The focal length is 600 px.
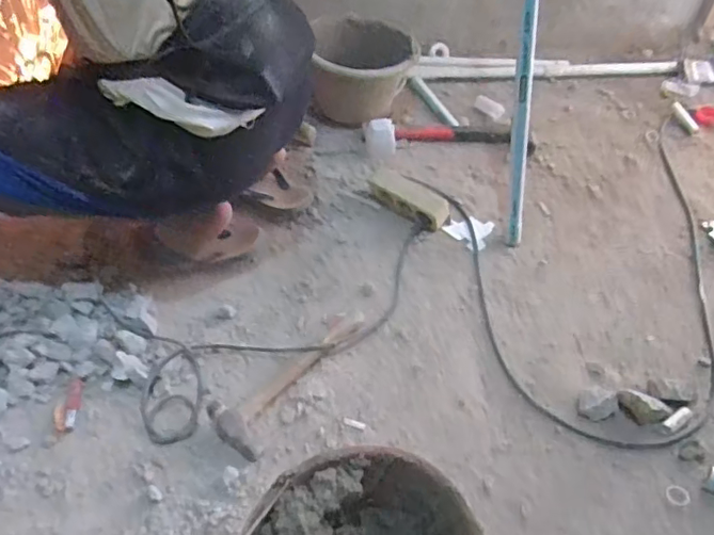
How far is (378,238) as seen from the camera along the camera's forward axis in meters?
1.105

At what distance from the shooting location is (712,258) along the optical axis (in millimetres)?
1114

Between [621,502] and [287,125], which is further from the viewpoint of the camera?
[287,125]

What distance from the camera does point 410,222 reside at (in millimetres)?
1137

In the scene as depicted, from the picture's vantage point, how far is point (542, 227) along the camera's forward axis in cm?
115.3

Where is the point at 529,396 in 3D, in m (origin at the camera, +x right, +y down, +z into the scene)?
(0.253, 0.190, 0.886)

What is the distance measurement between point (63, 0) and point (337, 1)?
0.748 meters

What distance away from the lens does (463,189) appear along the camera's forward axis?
1.231 m

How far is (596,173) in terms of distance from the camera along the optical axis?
1.277 meters

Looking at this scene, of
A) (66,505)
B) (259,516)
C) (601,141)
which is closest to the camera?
(259,516)

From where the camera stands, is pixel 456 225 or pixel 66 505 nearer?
pixel 66 505

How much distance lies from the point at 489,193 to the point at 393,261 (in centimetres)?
29.0

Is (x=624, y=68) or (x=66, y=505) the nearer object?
(x=66, y=505)

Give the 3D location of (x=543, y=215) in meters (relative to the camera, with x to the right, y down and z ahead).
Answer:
(0.364, -0.101, 1.178)

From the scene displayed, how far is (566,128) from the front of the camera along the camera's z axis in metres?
1.381

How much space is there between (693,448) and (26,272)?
1.134 metres

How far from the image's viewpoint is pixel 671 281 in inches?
42.16

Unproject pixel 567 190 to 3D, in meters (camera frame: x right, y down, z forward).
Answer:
(0.431, -0.159, 1.240)

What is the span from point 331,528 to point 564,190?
866 mm

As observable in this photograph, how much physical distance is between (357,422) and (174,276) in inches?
16.27

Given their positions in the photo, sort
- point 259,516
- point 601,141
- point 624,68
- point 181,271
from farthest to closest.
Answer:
1. point 624,68
2. point 601,141
3. point 181,271
4. point 259,516

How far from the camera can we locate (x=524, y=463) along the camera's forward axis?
0.811 meters

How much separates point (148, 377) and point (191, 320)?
124mm
